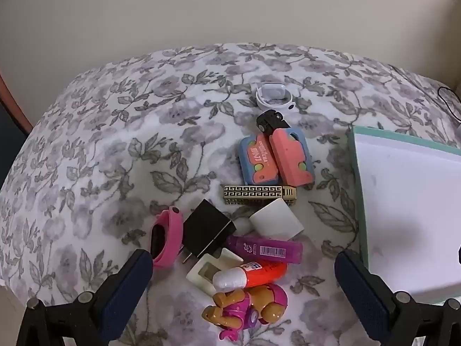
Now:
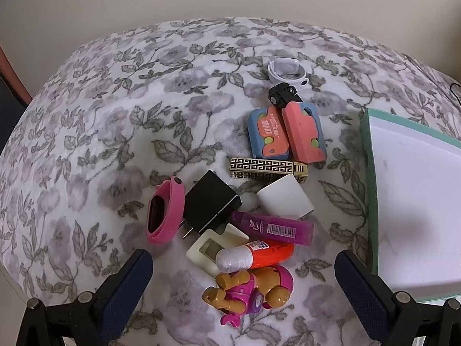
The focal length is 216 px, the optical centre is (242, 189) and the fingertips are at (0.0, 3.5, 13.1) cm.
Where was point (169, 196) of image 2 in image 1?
[168, 224]
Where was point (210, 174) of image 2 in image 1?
[205, 203]
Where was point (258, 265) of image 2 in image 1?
[252, 284]
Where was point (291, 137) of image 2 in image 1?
[280, 163]
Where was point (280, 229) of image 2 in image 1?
[271, 250]
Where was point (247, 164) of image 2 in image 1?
[239, 191]
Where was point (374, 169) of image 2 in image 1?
[361, 186]
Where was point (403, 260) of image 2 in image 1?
[396, 269]
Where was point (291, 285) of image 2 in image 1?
[286, 301]
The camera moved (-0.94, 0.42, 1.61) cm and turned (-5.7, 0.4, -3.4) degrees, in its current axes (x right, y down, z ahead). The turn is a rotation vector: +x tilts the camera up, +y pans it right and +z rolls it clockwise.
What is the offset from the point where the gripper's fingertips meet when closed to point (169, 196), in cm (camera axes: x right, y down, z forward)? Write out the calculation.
In image 1: (168, 224)
Lens distortion: small
Without the rotation = (168, 224) rotated by (5.7, -0.4, 3.4) degrees = (166, 198)
Parallax in x = 166 − 169 = -3 px, too small to triangulate
Estimated depth ≈ 20.0 cm
Right of the camera ≈ -7.1 cm
Down from the camera ≈ 0.6 cm
Offset = (right, down, depth) − fingertips = (-7.1, 0.6, 20.0) − (0.0, 3.5, 13.1) = (-7.1, -2.9, 6.9) cm
Between the fingers? no
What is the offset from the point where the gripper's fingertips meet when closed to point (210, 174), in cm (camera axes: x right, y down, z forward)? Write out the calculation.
In image 1: (205, 203)
Lens distortion: small
Without the rotation = (205, 203) rotated by (5.7, -0.4, 3.4) degrees = (203, 179)
Parallax in x = 203 − 210 = -7 px, too small to triangulate
Estimated depth ≈ 20.7 cm
Right of the camera = (x − centre x) × depth / focal length = (210 − 242) × 20.7 / 216 = -3.1 cm
Down from the camera = (y − centre y) × depth / focal length = (174 − 189) × 20.7 / 216 = -1.4 cm
Offset = (right, down, depth) − fingertips = (-3.1, -1.4, 20.7) − (0.0, 3.5, 13.1) = (-3.1, -4.9, 7.6) cm
Between the fingers? no
